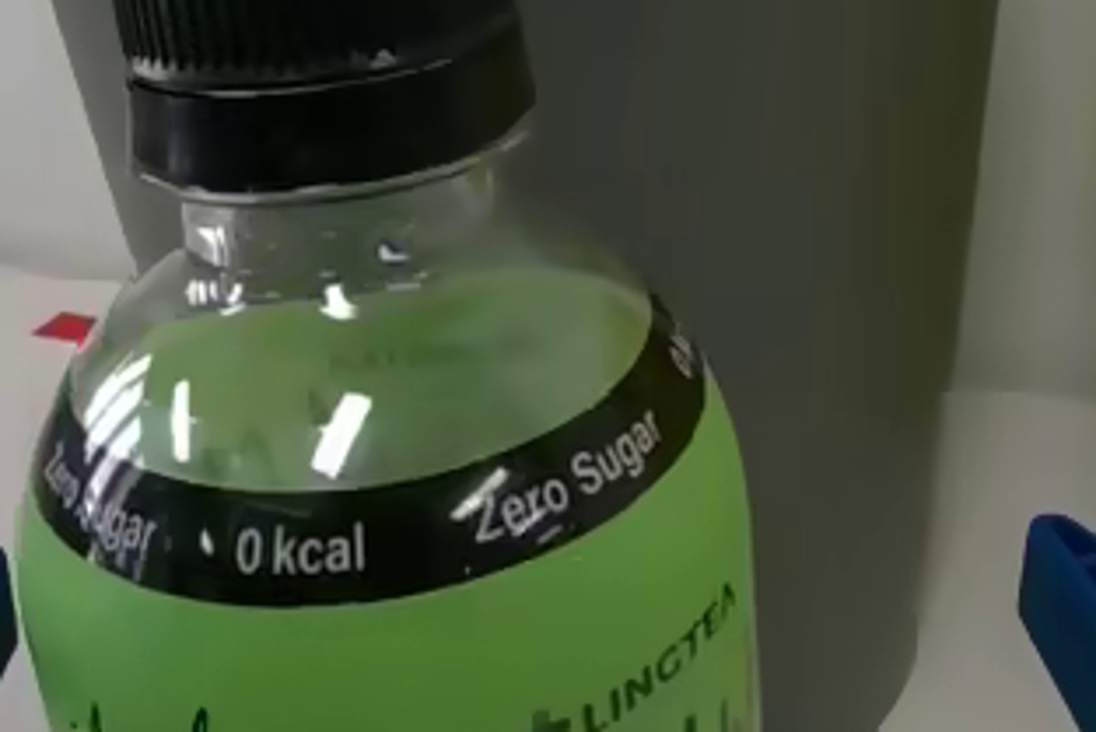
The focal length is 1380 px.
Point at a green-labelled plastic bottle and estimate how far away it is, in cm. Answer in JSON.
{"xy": [386, 625], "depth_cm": 9.1}
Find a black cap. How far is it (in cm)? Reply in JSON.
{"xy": [278, 15], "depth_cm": 9.0}
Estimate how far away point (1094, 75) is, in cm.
37.1
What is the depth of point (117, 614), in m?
0.095
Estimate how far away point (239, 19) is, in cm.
9.1
